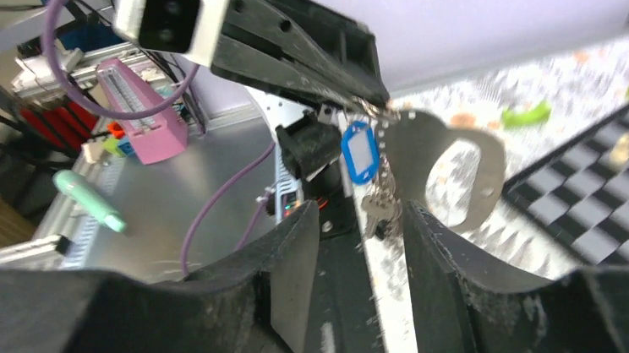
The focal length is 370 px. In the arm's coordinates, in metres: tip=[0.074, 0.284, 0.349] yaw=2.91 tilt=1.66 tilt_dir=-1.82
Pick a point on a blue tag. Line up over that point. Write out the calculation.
Blue tag: at (359, 147)
Going straight down, the gripper lands: below the picture
Gap right in the picture: about -0.004 m
Gap up in the picture: about 0.063 m
Picture right, in the arm's axes = (cos(yaw), sin(yaw)) = (cos(2.91), sin(2.91)) = (-0.973, 0.230)
Picture up, in the arm's axes = (-sin(yaw), cos(yaw)) = (-0.230, -0.973)
Move = gap right * picture right + gap up * picture up = -0.004 * (-0.973, 0.230) + 0.063 * (-0.230, -0.973) = (-0.011, -0.062) m
New position = tip + move = (0.074, 0.284) + (-0.011, -0.062) = (0.063, 0.222) m
Distance to move = sqrt((-0.011)^2 + (-0.062)^2) = 0.063 m
Lined up already (within 0.02 m)? 0.063 >= 0.02, so no
